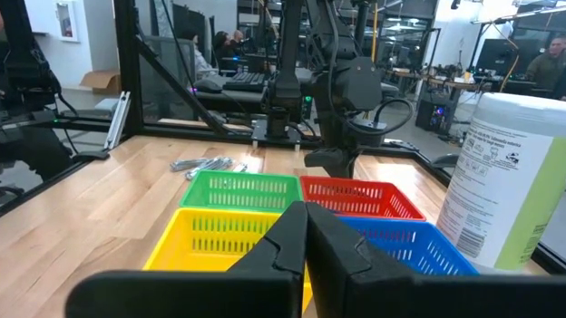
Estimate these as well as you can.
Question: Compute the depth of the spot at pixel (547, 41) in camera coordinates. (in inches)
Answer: 144.0 inches

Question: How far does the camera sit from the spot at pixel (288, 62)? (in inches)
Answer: 26.6 inches

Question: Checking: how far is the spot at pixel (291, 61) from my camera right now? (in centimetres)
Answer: 67.6 centimetres

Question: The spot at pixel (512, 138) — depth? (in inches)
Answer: 12.2 inches

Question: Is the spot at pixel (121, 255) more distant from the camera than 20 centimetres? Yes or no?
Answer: Yes

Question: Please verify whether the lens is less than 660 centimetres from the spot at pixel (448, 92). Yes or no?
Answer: Yes

